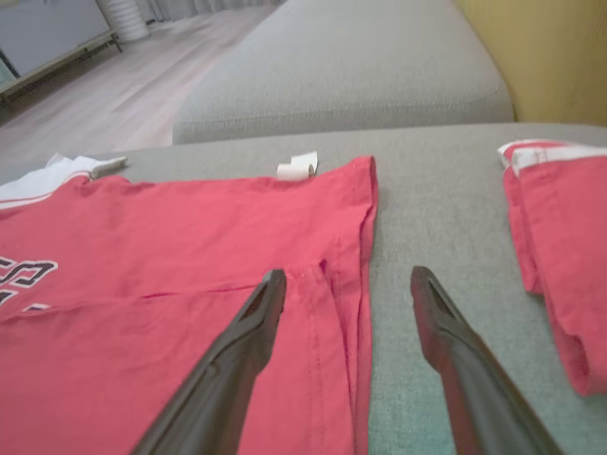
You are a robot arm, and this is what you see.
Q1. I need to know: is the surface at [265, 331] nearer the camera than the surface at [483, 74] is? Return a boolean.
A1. true

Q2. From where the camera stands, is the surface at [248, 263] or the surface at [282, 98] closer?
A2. surface at [248, 263]

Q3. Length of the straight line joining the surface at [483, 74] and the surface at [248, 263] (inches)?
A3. 18.2

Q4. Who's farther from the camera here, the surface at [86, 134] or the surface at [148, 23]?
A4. surface at [148, 23]

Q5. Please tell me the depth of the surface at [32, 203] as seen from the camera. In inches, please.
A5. 12.5

